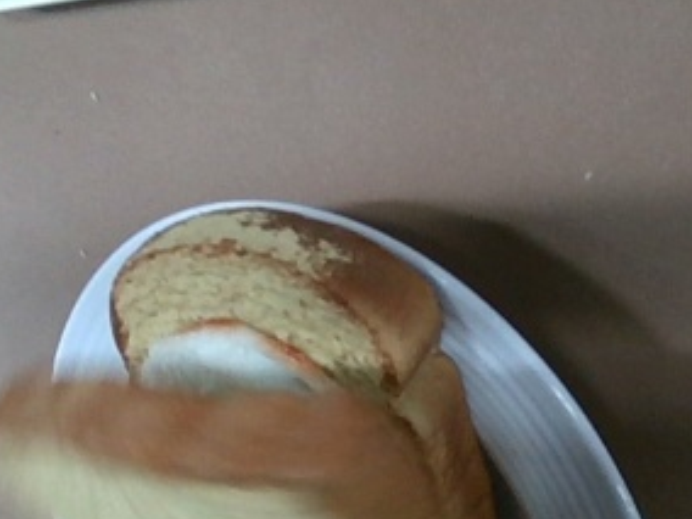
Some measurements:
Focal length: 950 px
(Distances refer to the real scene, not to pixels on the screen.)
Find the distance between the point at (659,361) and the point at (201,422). about 107 mm
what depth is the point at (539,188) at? about 231 mm
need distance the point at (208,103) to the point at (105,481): about 130 mm
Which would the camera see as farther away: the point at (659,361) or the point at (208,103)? the point at (208,103)
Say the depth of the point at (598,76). about 217 mm
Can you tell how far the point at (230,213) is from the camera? about 227 mm
